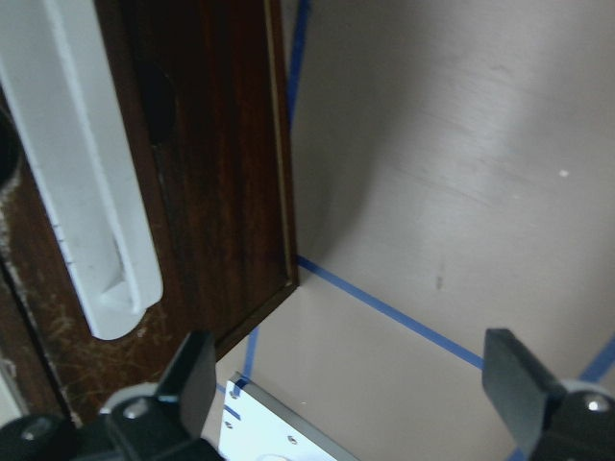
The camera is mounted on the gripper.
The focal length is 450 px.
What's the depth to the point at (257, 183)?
29.4 centimeters or so.
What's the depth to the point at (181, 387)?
11.1 centimeters or so.
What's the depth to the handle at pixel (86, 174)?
17.7 centimeters or so.
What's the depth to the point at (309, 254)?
35.5 centimeters or so.
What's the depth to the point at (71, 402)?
21.1 centimeters or so.
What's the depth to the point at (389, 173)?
28.8 centimeters or so.
